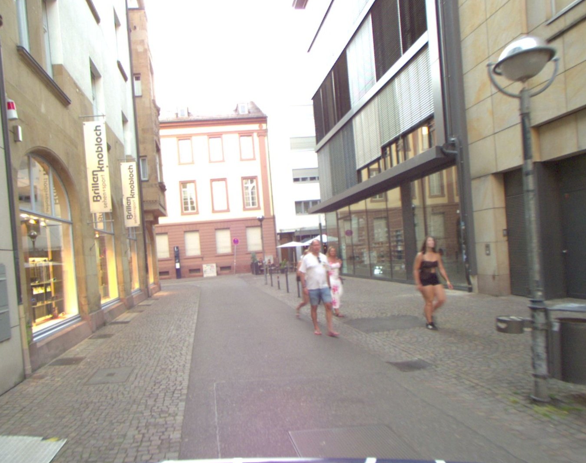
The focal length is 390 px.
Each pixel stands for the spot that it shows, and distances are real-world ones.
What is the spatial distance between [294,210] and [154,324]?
2650 cm

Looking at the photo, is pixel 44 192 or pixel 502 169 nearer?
pixel 44 192

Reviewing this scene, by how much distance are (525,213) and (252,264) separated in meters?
26.3

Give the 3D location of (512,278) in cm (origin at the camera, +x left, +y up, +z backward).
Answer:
(-537, -123, -1072)

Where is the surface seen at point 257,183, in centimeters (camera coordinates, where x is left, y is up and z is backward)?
(345, 416, -3518)

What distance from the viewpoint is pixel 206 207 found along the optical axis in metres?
34.1

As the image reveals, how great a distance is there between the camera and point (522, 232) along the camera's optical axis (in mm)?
10361

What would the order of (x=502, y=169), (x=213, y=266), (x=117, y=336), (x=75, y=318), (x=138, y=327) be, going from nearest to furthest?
1. (x=75, y=318)
2. (x=117, y=336)
3. (x=138, y=327)
4. (x=502, y=169)
5. (x=213, y=266)

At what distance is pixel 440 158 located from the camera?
11.7 metres

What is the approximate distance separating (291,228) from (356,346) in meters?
28.5

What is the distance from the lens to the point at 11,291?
15.6ft

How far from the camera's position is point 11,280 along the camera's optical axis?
478 centimetres

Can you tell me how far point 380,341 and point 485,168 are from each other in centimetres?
595

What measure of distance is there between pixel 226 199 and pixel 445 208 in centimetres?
2338

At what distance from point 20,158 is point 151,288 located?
11192 mm

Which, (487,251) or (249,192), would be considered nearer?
(487,251)

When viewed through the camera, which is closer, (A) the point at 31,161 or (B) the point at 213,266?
(A) the point at 31,161

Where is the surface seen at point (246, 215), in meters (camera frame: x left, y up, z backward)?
(4.36, 1.39, -34.70)

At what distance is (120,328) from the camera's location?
30.9 feet

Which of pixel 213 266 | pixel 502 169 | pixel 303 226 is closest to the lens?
pixel 502 169

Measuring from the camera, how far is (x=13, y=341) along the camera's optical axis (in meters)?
4.68

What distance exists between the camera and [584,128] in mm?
8711

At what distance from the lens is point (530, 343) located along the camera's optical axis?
13.1 feet
